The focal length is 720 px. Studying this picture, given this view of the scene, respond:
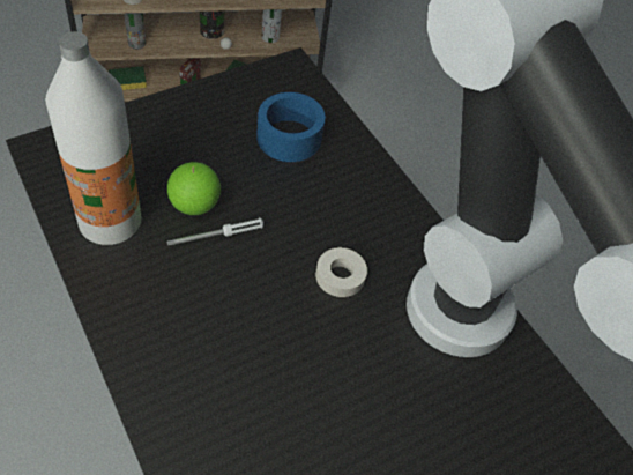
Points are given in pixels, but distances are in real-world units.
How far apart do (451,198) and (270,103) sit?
4.225ft

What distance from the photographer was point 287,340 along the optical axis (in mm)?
914

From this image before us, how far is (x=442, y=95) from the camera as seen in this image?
8.415 feet

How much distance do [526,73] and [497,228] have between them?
19.5 centimetres

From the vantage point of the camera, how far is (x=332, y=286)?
947mm

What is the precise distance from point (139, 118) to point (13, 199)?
1182 millimetres

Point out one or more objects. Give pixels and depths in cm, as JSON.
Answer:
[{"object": "screwdriver", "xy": [225, 230], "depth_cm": 98.8}, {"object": "bottle", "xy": [94, 143], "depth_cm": 81.4}]

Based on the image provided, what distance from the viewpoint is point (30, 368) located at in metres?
1.800

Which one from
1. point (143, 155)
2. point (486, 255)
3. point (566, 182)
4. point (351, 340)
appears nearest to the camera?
point (566, 182)

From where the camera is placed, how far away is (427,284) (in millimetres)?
945

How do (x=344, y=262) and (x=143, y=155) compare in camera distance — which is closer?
(x=344, y=262)

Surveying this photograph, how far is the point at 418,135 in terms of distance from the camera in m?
2.436

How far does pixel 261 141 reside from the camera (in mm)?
1091

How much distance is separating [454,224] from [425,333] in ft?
0.585

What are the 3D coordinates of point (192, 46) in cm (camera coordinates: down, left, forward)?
(-56.0, 36.4, 209.5)

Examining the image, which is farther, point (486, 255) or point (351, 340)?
point (351, 340)

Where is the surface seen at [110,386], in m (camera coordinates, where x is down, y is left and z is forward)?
(0.179, 0.247, 0.850)

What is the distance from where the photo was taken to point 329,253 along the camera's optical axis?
977 millimetres
